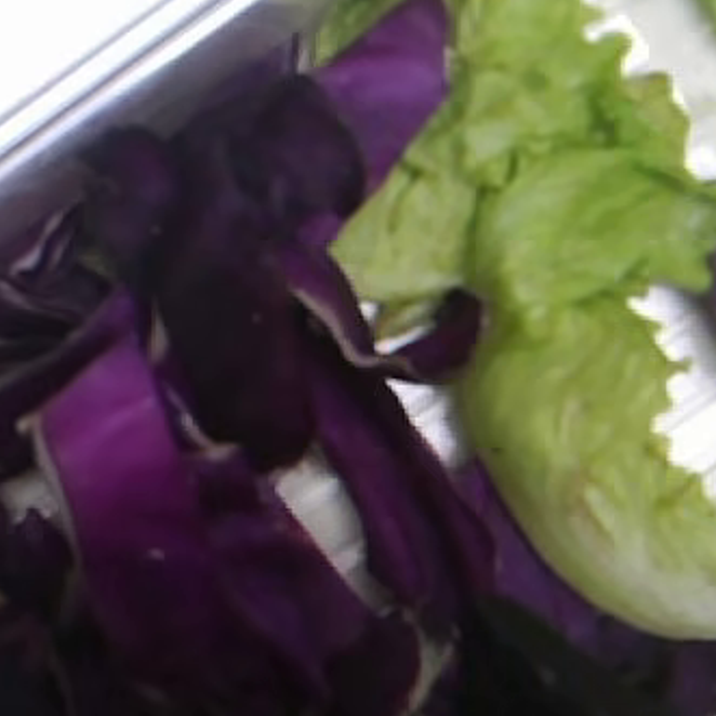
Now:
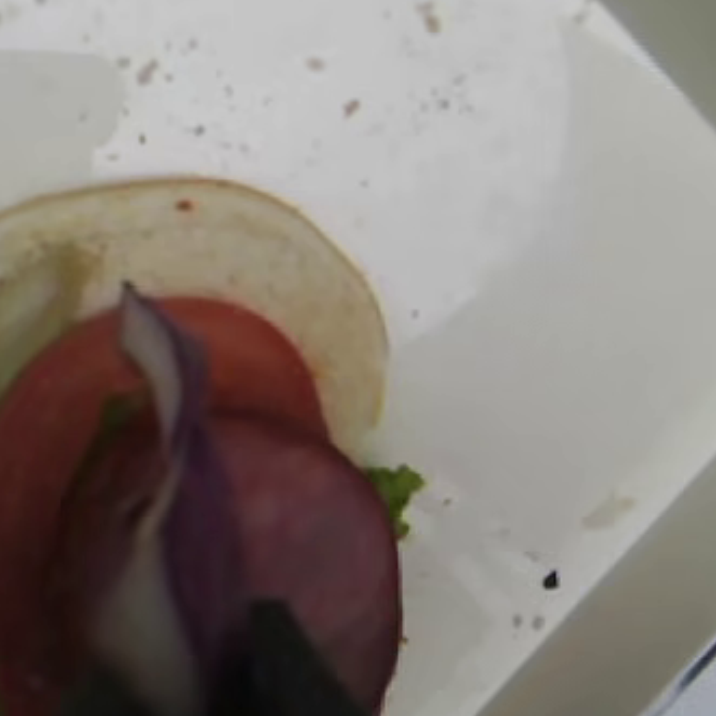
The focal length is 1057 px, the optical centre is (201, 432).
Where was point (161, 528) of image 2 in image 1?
moved
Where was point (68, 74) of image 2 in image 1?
out of view
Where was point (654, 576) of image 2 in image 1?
out of view
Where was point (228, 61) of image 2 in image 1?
out of view
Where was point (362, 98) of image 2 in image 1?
out of view
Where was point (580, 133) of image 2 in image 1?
out of view
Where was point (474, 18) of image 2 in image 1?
out of view
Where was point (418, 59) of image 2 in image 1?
out of view
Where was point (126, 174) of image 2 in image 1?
out of view
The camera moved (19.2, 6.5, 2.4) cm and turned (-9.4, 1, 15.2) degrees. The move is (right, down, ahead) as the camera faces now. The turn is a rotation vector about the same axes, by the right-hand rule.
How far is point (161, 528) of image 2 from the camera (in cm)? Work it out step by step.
Same point in image 1: it moved, so can't triangulate
Depth by eye ≈ 10.0 cm
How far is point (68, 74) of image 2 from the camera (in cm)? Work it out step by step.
Same point in image 1: out of view, so can't triangulate
Depth by eye ≈ 16.9 cm
